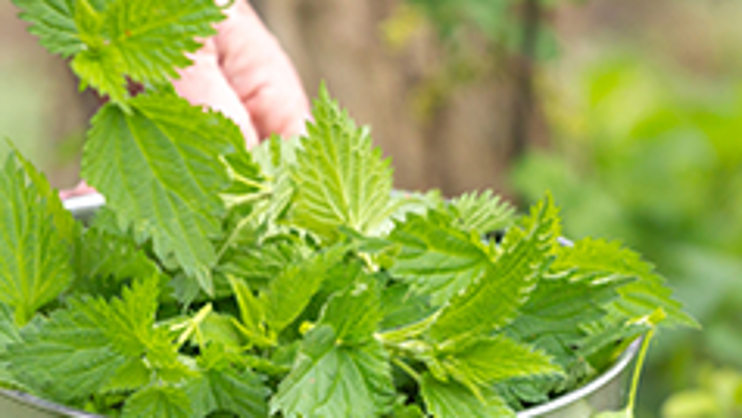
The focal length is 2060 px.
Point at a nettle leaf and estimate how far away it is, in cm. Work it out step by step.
Pixel: (163, 176)
Opposite edges: (132, 98), (210, 288)
Apparent size = √((210 - 132)² + (288 - 98)²) = 205 px
Physical size ≈ 6.4 cm
Depth = focal length · physical size / apparent size = 2060 · 6.4 / 205 = 64.3 cm
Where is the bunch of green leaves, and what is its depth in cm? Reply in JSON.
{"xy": [279, 266], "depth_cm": 68.3}
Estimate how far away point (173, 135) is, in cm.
64.7
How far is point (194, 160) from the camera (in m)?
0.65
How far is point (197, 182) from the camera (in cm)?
64.3
